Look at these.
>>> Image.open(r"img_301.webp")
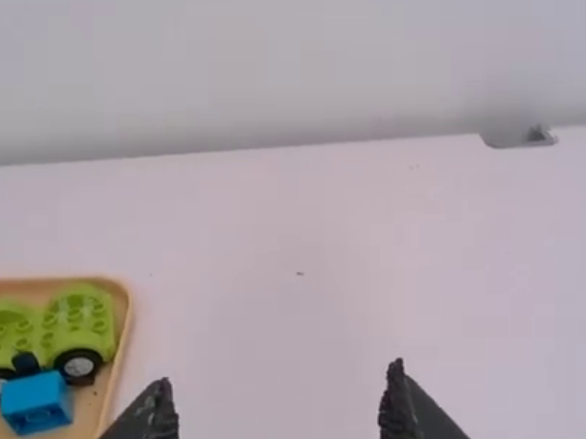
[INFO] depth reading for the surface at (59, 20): 49.1 cm
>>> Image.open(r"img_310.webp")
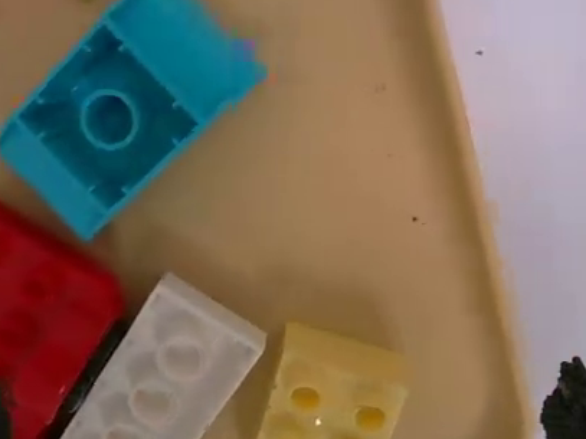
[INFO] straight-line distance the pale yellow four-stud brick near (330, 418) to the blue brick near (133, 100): 9.1 cm
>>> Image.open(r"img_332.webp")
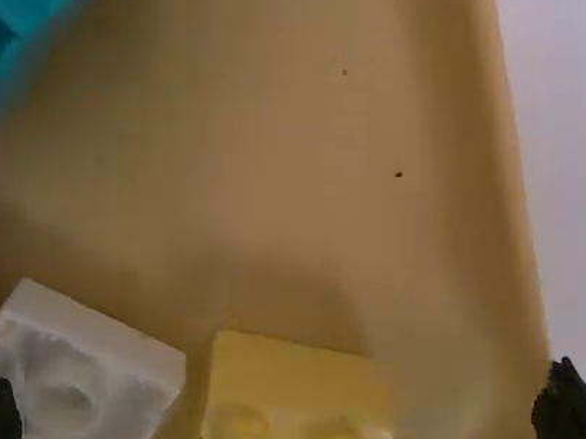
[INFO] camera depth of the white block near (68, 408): 9.5 cm
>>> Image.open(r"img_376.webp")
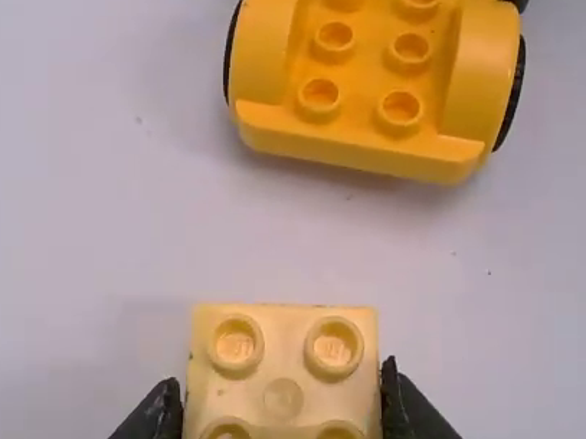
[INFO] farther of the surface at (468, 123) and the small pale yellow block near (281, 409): the surface at (468, 123)
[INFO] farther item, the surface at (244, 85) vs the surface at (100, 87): the surface at (100, 87)
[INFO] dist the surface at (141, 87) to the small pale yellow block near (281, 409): 9.2 cm
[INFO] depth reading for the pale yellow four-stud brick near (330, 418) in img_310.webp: 14.3 cm
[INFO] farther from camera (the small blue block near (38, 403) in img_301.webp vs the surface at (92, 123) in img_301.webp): the surface at (92, 123) in img_301.webp
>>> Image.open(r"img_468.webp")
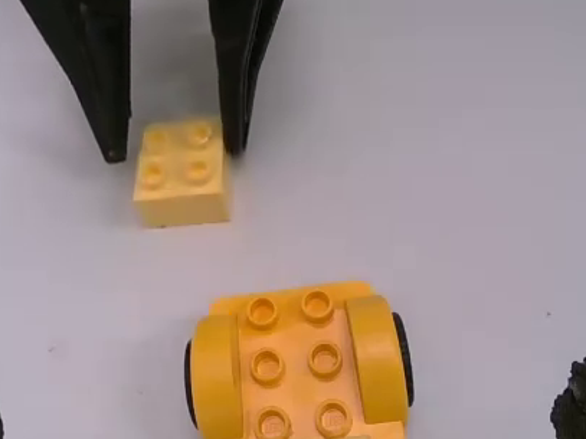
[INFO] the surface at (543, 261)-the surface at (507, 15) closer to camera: the surface at (543, 261)
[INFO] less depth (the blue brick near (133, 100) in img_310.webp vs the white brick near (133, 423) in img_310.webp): the blue brick
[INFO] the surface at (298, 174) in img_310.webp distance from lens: 14.7 cm
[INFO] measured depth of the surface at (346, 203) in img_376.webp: 13.1 cm
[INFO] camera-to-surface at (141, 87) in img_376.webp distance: 14.2 cm
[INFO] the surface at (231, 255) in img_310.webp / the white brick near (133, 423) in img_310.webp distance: 5.3 cm
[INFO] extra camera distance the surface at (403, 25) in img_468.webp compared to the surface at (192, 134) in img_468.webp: 5.4 cm
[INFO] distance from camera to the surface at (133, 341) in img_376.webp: 11.4 cm
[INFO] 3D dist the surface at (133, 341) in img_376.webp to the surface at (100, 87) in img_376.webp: 6.7 cm
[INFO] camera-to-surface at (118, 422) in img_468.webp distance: 17.4 cm
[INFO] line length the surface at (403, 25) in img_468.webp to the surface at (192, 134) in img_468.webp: 12.0 cm
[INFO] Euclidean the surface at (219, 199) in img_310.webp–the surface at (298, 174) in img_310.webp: 2.2 cm
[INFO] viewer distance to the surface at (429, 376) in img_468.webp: 17.4 cm
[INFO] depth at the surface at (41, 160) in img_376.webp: 13.1 cm
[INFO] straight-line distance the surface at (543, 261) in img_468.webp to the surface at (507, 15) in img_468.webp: 12.8 cm
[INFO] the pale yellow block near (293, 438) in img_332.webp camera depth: 9.7 cm
